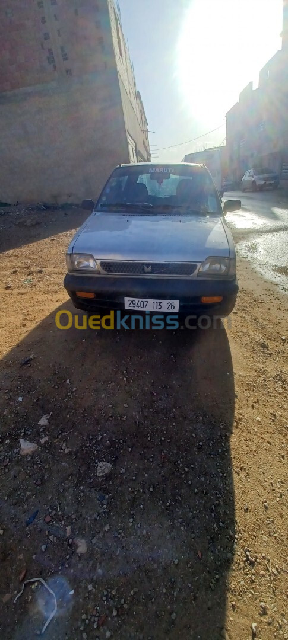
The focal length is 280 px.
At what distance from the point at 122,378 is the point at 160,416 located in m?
0.49

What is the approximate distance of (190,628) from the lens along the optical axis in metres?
1.11

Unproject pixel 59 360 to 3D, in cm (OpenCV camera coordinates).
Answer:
(-77, 36, 250)

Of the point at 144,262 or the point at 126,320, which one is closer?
the point at 144,262

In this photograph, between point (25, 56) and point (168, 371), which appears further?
point (25, 56)

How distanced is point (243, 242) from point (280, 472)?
5902 millimetres

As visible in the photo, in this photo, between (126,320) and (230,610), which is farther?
(126,320)

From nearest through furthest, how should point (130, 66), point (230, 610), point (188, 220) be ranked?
1. point (230, 610)
2. point (188, 220)
3. point (130, 66)

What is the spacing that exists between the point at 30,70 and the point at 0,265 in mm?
9423

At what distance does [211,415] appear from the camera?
2.02 m

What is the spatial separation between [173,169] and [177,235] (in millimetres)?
1530

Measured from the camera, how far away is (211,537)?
1367 millimetres

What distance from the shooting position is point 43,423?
76.2 inches

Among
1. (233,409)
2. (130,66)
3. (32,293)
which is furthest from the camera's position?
(130,66)

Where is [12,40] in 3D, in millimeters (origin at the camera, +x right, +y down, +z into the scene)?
(-4706, -10039, 9906)

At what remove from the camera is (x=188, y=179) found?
335 cm

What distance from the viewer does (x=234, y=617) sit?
114 cm

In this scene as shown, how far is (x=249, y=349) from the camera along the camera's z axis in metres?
2.71

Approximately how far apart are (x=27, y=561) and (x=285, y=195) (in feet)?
58.3

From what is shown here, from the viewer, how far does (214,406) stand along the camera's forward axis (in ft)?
6.86

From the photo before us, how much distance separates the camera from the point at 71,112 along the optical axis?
10.4 meters

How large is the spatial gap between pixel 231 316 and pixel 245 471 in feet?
6.29

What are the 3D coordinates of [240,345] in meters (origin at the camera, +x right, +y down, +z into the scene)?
(0.96, 0.26, 2.75)
